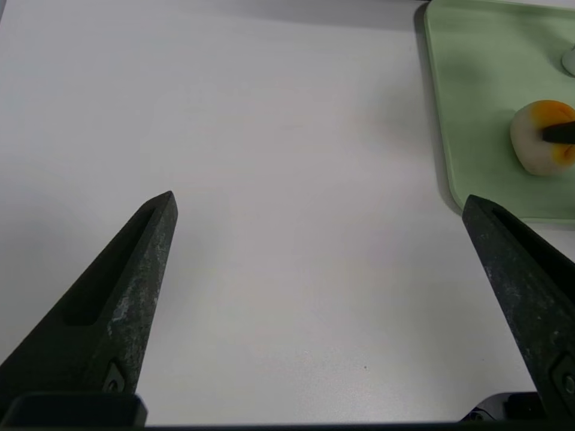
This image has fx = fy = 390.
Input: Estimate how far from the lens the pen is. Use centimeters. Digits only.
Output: Can't see any pen
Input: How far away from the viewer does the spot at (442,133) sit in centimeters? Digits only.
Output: 37.5
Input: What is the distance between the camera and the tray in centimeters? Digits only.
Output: 41.4
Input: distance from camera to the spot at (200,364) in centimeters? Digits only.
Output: 28.8
